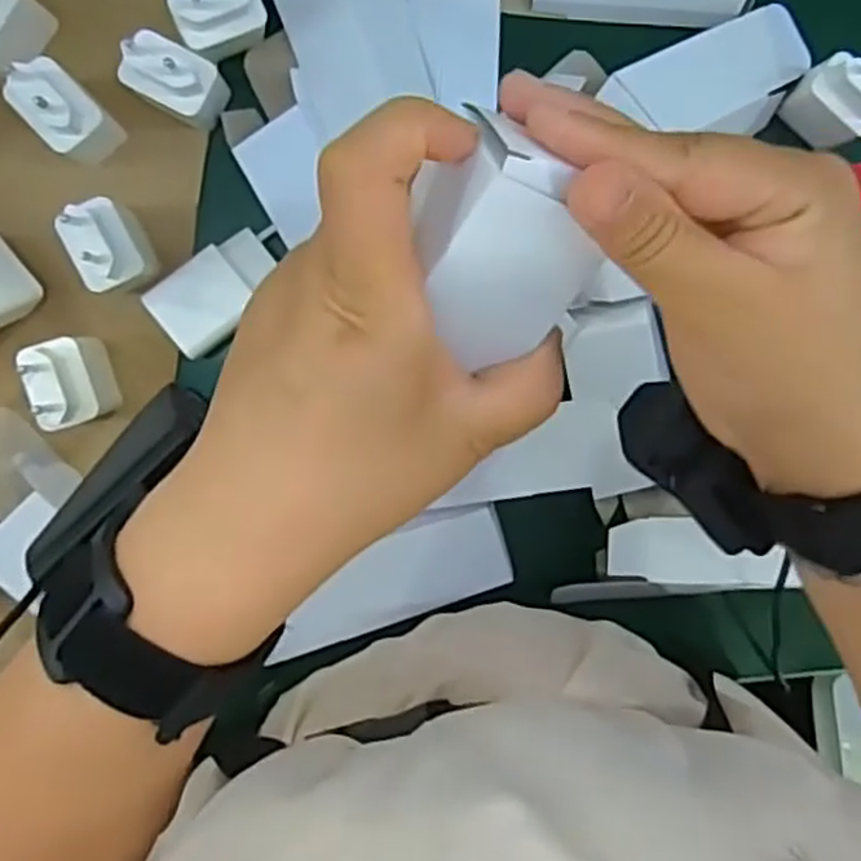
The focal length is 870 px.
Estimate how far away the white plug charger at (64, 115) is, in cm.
40.3
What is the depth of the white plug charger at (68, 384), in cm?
40.4
